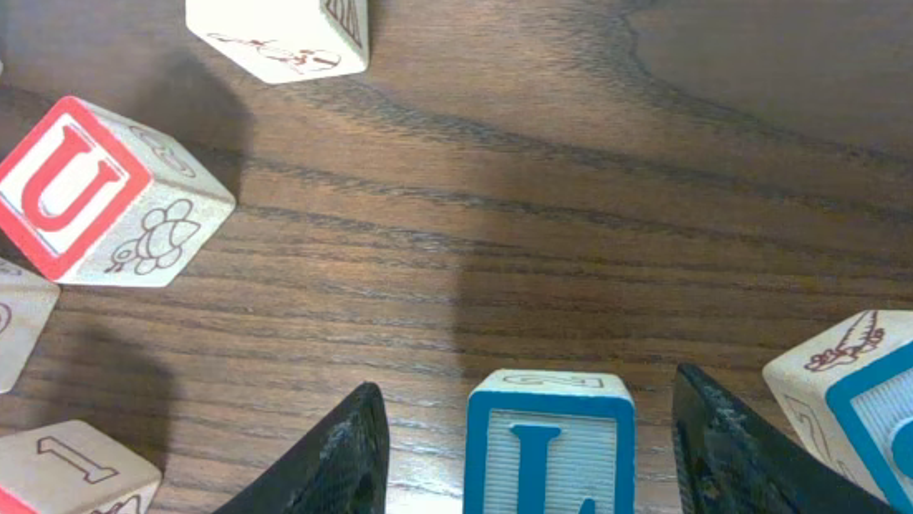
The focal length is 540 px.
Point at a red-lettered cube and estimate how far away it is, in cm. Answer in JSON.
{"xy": [108, 203], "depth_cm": 11.1}
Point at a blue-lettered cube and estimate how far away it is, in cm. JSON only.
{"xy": [549, 475], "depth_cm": 8.3}
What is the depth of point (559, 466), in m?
0.08
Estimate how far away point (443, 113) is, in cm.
13.9
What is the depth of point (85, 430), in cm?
13.2
